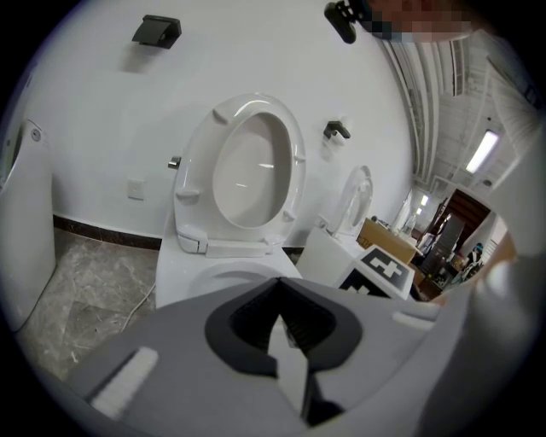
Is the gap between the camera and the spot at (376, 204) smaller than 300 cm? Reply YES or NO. YES.
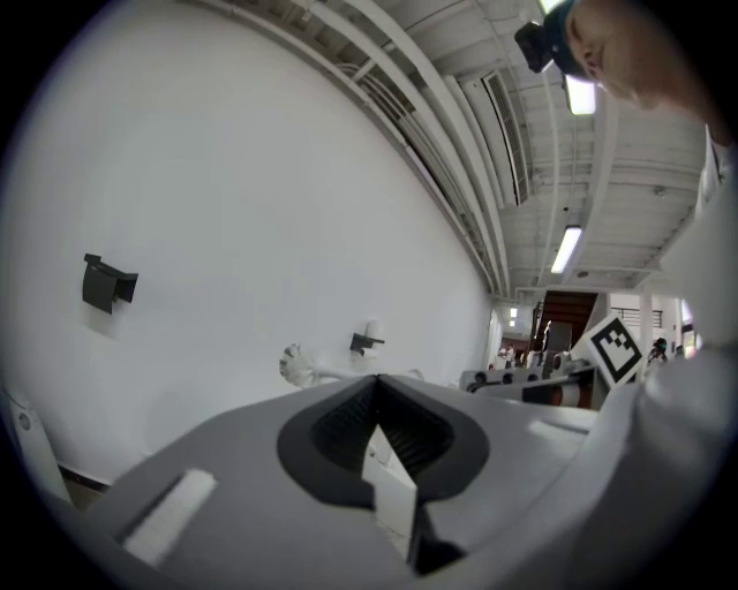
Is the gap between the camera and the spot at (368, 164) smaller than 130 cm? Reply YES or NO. YES.
